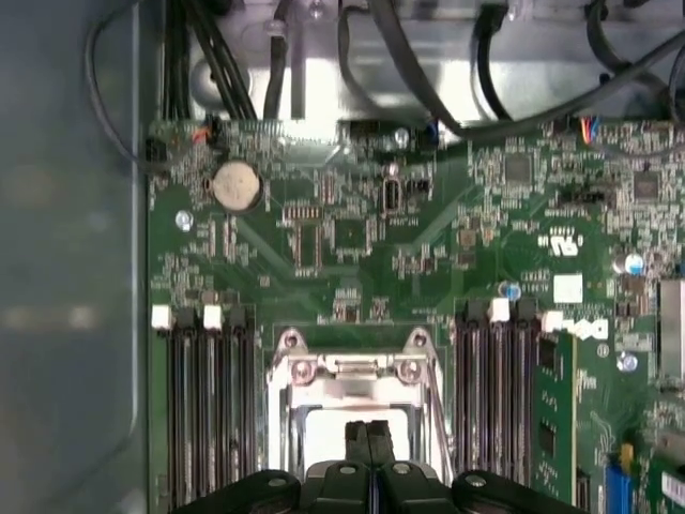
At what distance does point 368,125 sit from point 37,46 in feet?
0.389

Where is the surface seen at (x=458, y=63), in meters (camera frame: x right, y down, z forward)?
(0.056, -0.095, 0.202)

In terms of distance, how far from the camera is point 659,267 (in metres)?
0.189

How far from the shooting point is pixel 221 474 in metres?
0.185

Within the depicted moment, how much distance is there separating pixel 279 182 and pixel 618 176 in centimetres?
15.2

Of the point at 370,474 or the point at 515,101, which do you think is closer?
the point at 370,474

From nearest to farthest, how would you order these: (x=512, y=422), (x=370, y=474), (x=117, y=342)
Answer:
(x=370, y=474) → (x=117, y=342) → (x=512, y=422)

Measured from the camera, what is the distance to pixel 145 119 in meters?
0.183

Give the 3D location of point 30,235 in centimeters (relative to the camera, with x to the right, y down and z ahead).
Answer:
(-8.7, -0.8, 11.8)

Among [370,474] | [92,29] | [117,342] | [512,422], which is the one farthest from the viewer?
[512,422]

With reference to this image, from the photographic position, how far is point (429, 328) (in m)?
0.188

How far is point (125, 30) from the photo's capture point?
16.9cm

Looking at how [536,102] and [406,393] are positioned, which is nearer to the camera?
[406,393]

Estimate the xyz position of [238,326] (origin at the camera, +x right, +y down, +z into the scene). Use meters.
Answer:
(-0.041, 0.025, 0.171)

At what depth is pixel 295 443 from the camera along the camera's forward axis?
18.2cm

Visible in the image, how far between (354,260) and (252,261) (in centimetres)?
4.5

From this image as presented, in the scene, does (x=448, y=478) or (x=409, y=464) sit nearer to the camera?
(x=409, y=464)

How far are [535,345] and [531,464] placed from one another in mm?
54

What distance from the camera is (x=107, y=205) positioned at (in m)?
0.159

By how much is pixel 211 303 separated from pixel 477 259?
11.9 cm

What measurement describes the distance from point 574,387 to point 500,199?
0.271ft

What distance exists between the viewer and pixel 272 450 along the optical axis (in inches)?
7.28

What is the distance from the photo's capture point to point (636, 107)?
0.201 meters
